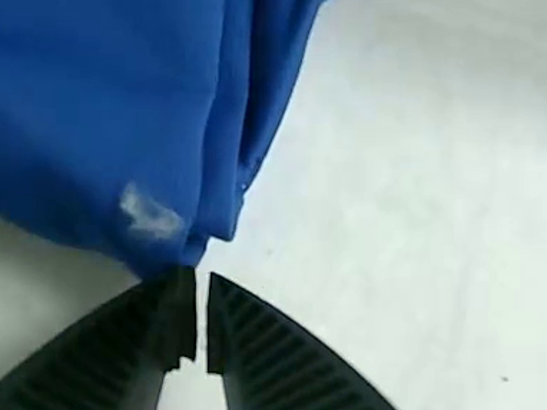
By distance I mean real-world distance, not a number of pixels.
the spot at (x=221, y=356)–the spot at (x=487, y=337) distance = 2.8 inches
the spot at (x=421, y=208)–the spot at (x=484, y=85) distance = 1.4 inches
the spot at (x=523, y=151)–the spot at (x=430, y=144) distance = 0.9 inches
the spot at (x=430, y=144) distance to camera = 6.1 inches
